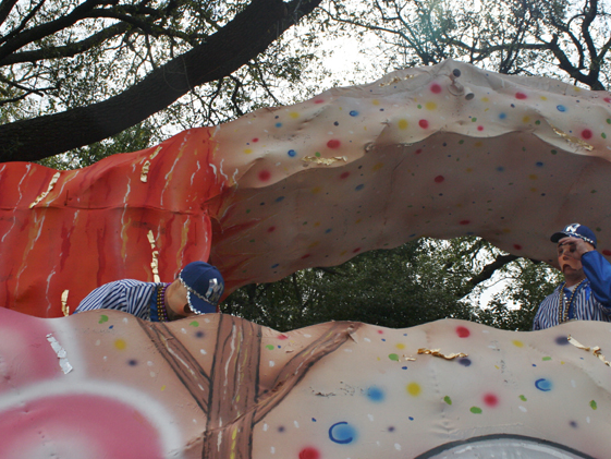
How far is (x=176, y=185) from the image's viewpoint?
4073 mm

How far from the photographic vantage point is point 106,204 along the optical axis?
158 inches

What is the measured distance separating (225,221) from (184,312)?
4.55 feet

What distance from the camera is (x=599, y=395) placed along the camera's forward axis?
8.16 feet

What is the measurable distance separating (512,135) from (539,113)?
23 cm

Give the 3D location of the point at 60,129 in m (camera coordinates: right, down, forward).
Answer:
(-2.05, -0.84, 5.41)

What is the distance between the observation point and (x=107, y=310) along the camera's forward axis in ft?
8.24

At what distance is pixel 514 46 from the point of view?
794 centimetres

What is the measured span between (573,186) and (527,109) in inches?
24.4

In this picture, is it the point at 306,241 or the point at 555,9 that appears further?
the point at 555,9

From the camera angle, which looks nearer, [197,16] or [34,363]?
[34,363]

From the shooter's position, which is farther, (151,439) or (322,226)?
(322,226)

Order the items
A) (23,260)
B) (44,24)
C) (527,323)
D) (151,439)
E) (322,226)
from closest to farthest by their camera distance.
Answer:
(151,439)
(23,260)
(322,226)
(44,24)
(527,323)

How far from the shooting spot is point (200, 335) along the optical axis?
255 cm

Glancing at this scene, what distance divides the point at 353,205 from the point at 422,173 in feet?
1.69

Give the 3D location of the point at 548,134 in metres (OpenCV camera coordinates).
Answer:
(1.55, -0.60, 4.11)

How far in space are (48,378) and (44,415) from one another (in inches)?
5.6

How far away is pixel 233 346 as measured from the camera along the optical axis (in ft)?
8.43

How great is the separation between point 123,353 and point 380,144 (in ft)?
7.66

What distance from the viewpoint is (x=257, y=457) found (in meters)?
2.18

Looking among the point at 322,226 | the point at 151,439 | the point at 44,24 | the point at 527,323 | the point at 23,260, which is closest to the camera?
the point at 151,439

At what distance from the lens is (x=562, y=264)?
360 centimetres

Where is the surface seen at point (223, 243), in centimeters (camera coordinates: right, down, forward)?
(-55, 9, 435)
